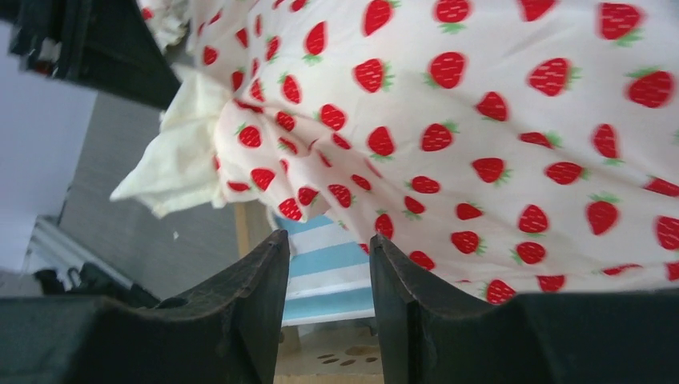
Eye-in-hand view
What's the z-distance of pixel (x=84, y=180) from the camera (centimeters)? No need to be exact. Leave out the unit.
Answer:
65
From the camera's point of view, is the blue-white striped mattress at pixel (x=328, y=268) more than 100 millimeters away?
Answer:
yes
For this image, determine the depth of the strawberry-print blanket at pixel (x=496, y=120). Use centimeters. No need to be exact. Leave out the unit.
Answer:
17
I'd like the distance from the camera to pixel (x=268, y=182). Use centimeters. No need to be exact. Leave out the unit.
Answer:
23
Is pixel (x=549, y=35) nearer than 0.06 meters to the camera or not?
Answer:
no
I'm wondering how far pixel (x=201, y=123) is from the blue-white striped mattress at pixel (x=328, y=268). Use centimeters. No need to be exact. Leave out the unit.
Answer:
15
